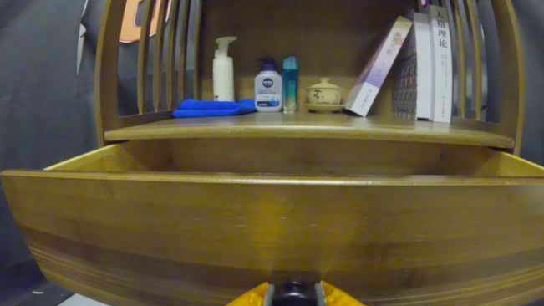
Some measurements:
Query: By what amount is the tabletop @ (304, 128) deeper than the pulled-out drawer @ (304, 232) (centimetres)?
Result: approx. 16.6 centimeters
